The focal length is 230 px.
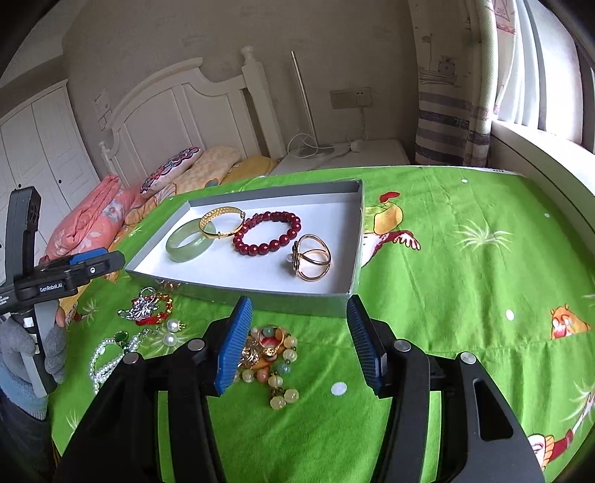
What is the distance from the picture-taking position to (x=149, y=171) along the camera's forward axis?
130.2 centimetres

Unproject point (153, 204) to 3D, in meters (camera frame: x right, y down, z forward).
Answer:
(-0.655, -0.184, 0.866)

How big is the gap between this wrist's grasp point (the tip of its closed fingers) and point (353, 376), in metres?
0.06

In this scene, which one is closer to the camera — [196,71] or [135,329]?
[135,329]

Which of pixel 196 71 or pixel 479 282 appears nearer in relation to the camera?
pixel 479 282

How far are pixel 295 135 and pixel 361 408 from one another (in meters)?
1.08

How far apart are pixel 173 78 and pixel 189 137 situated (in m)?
0.37

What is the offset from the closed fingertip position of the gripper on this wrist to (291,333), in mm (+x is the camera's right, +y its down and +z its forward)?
(-7, 32, 40)

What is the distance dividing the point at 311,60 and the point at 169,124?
86.1 centimetres

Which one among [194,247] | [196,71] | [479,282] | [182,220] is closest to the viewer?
[479,282]

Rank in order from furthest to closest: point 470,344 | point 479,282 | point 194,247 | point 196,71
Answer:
point 196,71, point 194,247, point 479,282, point 470,344

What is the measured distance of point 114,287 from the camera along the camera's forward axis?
0.28 meters

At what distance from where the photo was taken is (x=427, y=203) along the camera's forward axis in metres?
0.25

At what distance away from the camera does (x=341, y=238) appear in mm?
236

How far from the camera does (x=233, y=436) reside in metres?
0.11

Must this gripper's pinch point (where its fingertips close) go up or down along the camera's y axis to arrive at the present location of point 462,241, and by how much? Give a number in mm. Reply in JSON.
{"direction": "up", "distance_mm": 41}

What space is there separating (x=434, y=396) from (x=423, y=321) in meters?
0.06

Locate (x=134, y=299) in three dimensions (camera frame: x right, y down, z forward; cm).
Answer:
(-20.4, 6.6, 22.3)

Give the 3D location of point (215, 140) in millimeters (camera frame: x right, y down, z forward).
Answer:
(-442, -556, 1058)

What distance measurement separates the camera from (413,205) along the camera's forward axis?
0.25m

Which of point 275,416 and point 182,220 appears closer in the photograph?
point 275,416

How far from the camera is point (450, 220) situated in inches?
8.59

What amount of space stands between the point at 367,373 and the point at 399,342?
0.02 m

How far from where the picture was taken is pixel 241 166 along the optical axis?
99.6 centimetres

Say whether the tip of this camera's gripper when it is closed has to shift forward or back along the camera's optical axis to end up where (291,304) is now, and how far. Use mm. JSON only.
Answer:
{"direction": "forward", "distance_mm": 41}

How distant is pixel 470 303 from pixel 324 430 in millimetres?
142

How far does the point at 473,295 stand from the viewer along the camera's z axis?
0.474 ft
